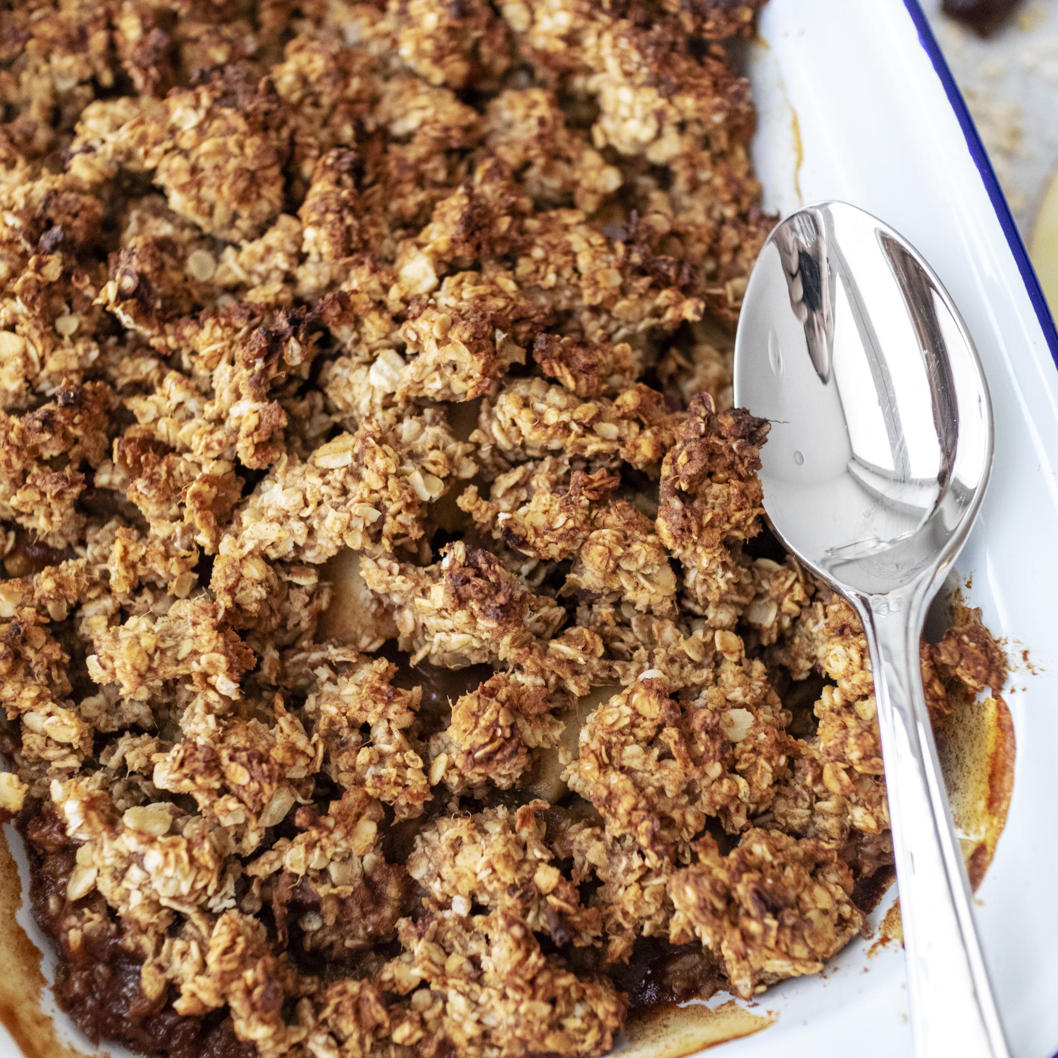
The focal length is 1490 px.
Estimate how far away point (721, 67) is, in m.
0.281
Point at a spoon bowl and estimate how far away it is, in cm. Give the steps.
Pixel: (861, 402)
Edge pixels: (820, 205), (899, 586)
Apparent size = sqrt((899 - 820)^2 + (586 - 205)^2) = 389 px
True size: about 6.5 cm
Depth = focal length * true size / apparent size = 1490 * 6.5 / 389 = 24.9 cm
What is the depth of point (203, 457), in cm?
24.3
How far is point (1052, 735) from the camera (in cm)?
22.7
